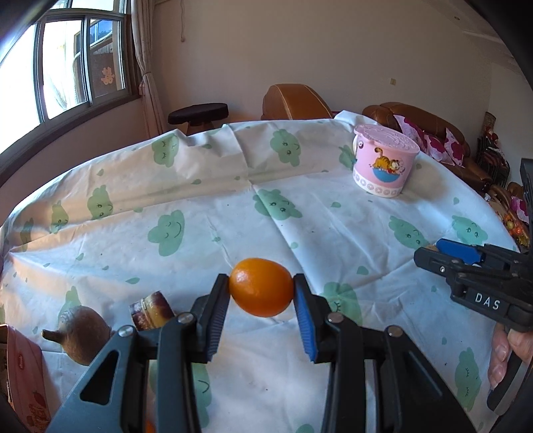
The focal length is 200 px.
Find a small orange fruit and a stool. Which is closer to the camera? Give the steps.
Small orange fruit: at (262, 287), depth ~ 10.3 cm
Stool: at (200, 116), depth ~ 159.0 cm
Comparison: 10.3 < 159.0
Closer: small orange fruit
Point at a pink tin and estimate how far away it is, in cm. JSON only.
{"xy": [385, 154], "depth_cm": 21.2}
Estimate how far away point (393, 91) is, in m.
1.739
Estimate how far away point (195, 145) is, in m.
0.258
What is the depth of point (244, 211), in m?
0.228
